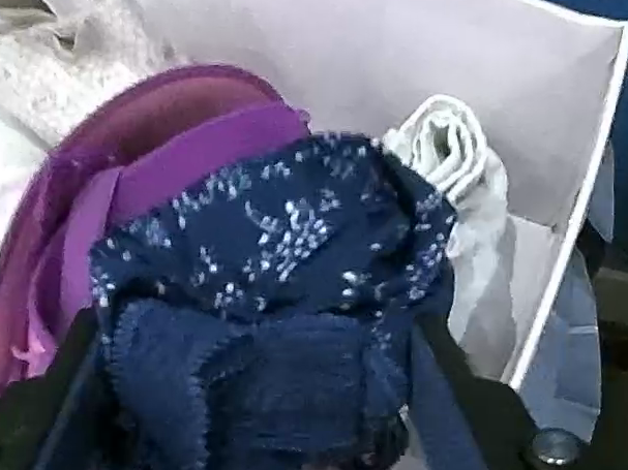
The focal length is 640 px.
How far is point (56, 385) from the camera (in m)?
0.089
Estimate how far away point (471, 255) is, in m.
0.197
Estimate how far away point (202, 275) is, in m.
0.112
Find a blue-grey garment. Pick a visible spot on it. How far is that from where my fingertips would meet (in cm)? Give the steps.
Where the fingertips would meet: at (263, 329), depth ~ 12.9 cm
Blue-grey garment: at (259, 308), depth ~ 10.9 cm
Forward = object depth - fingertip depth = 10.9 - 12.9 = -2.0 cm
Right of the fingertips ~ -0.1 cm
Down from the fingertips ~ -0.9 cm
Straight-line distance = sqrt(forward**2 + right**2 + down**2) = sqrt((-2.0)**2 + (-0.1)**2 + (-0.9)**2) = 2.2 cm
